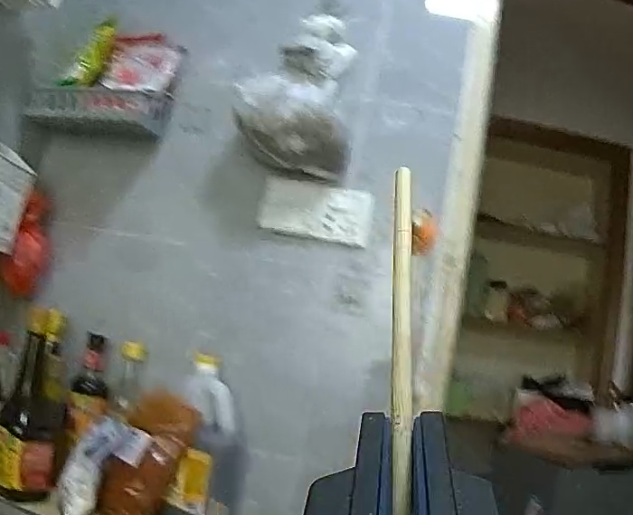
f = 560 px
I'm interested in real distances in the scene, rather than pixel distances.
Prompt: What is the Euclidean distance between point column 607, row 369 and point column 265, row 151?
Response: roughly 1.679 meters

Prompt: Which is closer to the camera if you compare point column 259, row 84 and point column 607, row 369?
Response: point column 259, row 84

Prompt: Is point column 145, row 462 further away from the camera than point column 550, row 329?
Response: no

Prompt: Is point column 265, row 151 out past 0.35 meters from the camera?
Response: yes

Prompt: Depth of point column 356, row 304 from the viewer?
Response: roughly 0.850 meters

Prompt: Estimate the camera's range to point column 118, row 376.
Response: roughly 0.855 meters

